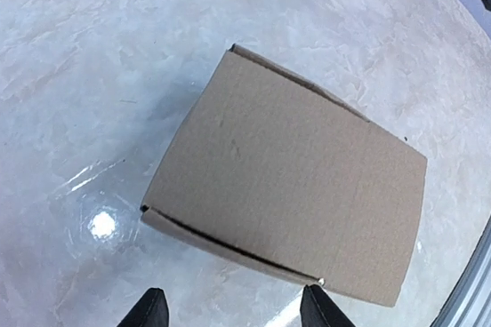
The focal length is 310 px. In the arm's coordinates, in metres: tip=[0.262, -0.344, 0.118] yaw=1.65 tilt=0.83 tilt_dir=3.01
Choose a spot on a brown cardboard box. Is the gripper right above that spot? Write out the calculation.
Brown cardboard box: at (277, 179)
Where the gripper would land: (196, 278)
Error right in the picture ≈ 0.035 m
Error up in the picture ≈ 0.054 m
Picture right, in the arm's axes = (cos(yaw), sin(yaw)) = (cos(1.65), sin(1.65)) = (-0.079, 0.997)
Picture up, in the arm's axes = (-sin(yaw), cos(yaw)) = (-0.997, -0.079)
Move = error right × picture right + error up × picture up = 0.035 × (-0.079, 0.997) + 0.054 × (-0.997, -0.079) = (-0.057, 0.031) m
New position = tip + move = (0.262, -0.344) + (-0.057, 0.031) = (0.205, -0.313) m
Distance to move = √((-0.057)² + 0.031²) = 0.065 m
Lined up (within 0.02 m)? 0.065 ≥ 0.02, so no
